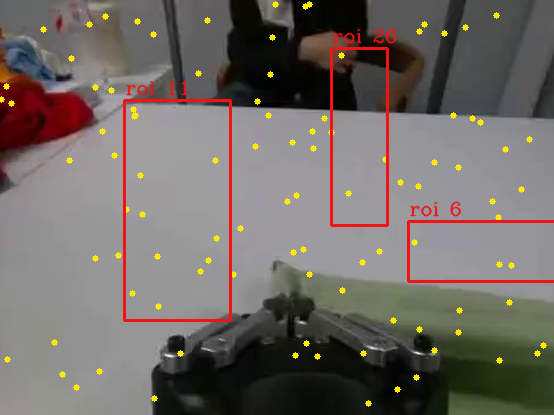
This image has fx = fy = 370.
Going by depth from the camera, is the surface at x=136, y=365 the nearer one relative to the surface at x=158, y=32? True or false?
True

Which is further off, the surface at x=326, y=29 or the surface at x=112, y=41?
surface at x=326, y=29

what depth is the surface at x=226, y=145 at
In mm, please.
506

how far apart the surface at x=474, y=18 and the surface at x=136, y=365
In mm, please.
1891

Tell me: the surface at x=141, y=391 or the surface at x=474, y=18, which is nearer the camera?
surface at x=141, y=391

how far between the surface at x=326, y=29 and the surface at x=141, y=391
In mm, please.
975

